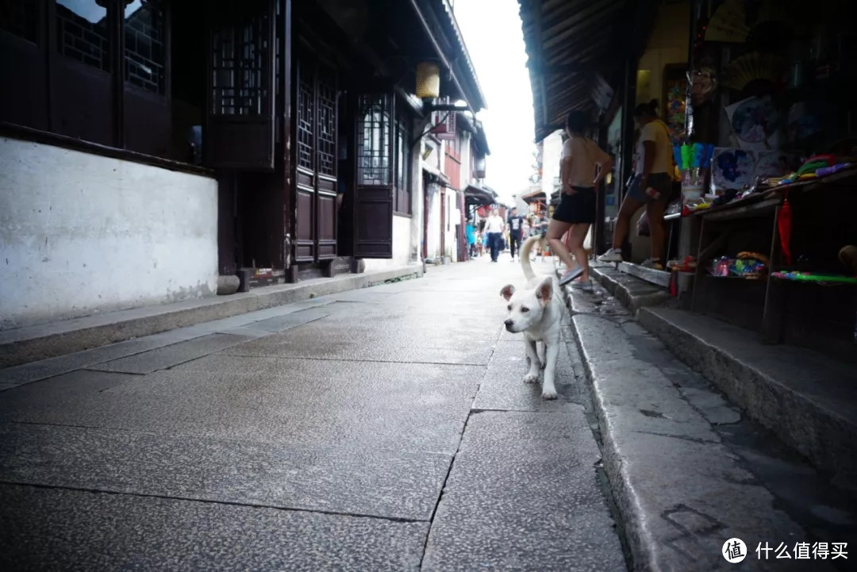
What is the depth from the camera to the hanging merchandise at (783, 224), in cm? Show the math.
Edges: (785, 194), (785, 262)
True span parallel to the image plane ≈ 32.3 cm
Span in pixels = 262 - 194 = 68 px
Focal length ≈ 600 px
Depth = focal length * true span / span in pixels = 600 * 32.3 / 68 = 285.0 cm
